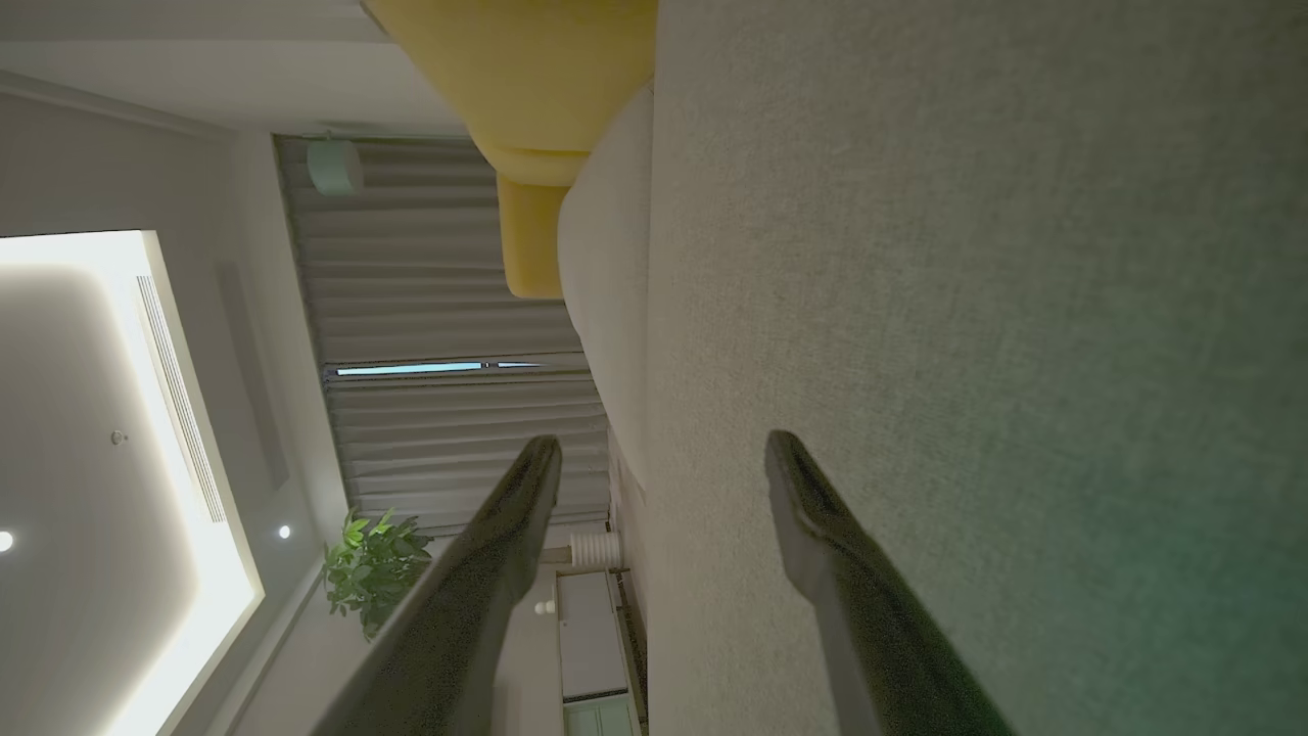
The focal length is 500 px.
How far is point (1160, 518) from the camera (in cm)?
7.7
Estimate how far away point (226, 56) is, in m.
1.533
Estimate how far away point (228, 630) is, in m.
2.879
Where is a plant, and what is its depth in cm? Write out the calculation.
Location: (374, 565)
Edges: (332, 614), (399, 523)
Size in the image = √((399 − 332)² + (614 − 523)²) = 113 px
Real size ≈ 70.7 cm
Depth = focal length × real size / size in the image = 500 × 70.7 / 113 = 312.8 cm
